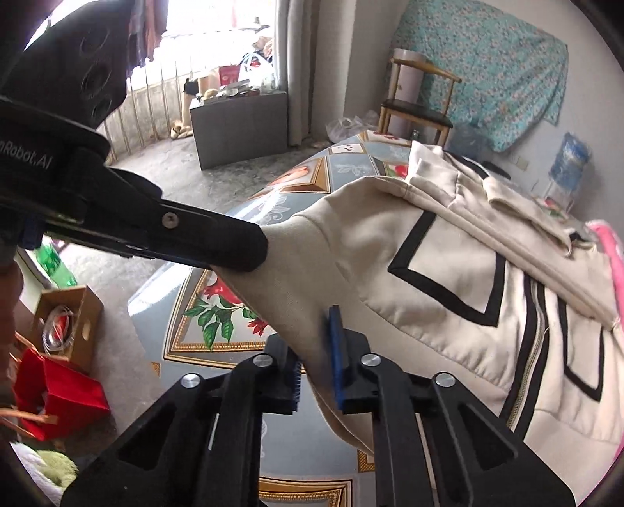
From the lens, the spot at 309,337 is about 4 inches away.
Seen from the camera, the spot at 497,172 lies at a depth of 49 inches.
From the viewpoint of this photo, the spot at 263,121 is 47 inches away.
